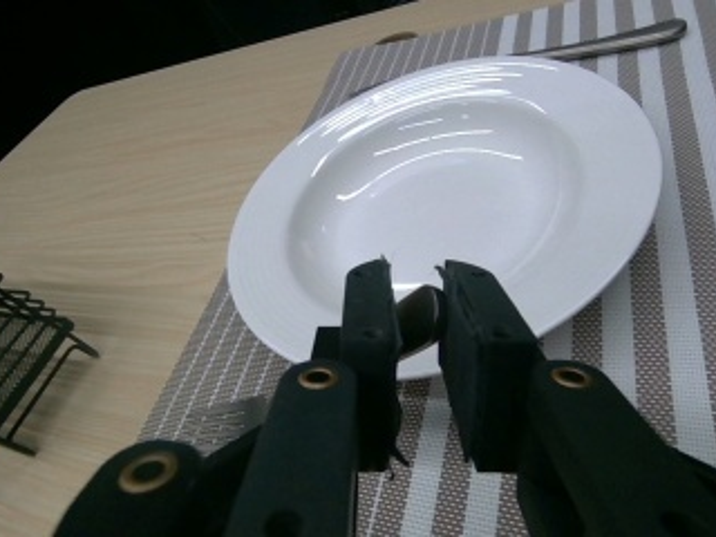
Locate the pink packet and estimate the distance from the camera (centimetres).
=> This photo doesn't show any pink packet.
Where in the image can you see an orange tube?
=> I don't see an orange tube.
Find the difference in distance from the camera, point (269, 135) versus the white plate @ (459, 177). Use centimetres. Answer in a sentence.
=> The depth of point (269, 135) exceeds that of the white plate @ (459, 177) by 13.6 centimeters.
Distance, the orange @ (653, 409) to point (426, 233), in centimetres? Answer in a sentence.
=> I'd need a view that shows the orange, and this one doesn't.
